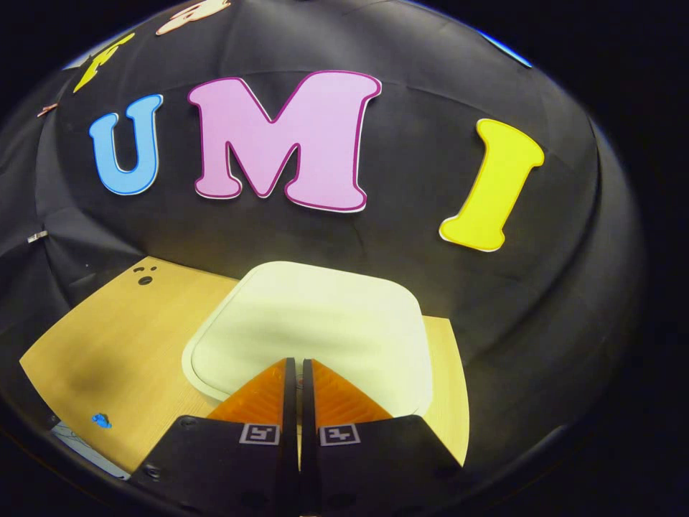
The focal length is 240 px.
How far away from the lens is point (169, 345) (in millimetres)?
379

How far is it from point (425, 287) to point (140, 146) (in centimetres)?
77.5

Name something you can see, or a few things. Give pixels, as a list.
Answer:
- bin lid [313,323]

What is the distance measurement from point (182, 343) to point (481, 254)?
0.706 m

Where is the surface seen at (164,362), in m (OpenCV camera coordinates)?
(-0.372, 0.256, 0.332)

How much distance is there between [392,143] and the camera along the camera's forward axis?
0.322 metres

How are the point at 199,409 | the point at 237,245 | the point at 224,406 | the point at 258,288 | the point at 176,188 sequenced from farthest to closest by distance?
the point at 237,245 → the point at 176,188 → the point at 199,409 → the point at 258,288 → the point at 224,406

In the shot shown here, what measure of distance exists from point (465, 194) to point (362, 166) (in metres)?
0.193

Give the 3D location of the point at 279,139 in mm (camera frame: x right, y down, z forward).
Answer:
(-98, -228, 328)

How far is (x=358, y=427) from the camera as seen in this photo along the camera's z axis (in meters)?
0.064

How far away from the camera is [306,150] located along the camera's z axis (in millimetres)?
340

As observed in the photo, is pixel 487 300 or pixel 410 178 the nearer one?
pixel 410 178

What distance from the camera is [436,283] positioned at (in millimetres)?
516

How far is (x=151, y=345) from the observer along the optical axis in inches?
14.07

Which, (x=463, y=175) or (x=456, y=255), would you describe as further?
(x=456, y=255)

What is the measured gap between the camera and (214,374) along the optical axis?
12.9cm

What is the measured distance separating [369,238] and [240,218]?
277 millimetres

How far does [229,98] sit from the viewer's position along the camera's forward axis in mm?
269
